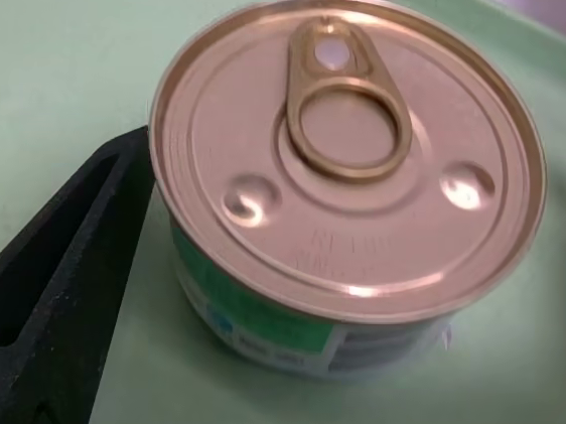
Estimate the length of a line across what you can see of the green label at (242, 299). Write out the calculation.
Actual size ≈ 2.8 cm
Endpoints: (180, 260), (323, 350)
Size in pixels = √((323 − 180)² + (350 − 260)²) = 169 px
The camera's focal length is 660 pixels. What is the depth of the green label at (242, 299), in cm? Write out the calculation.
Distance from the camera = focal length × actual size ÷ size in pixels = 660 × 2.8 ÷ 169 = 10.9 cm
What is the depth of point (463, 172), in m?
0.110
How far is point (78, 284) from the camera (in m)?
0.084
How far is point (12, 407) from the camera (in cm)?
6.7
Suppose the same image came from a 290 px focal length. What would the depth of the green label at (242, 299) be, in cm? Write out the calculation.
Distance from the camera = focal length × actual size ÷ size in pixels = 290 × 2.8 ÷ 169 = 4.8 cm
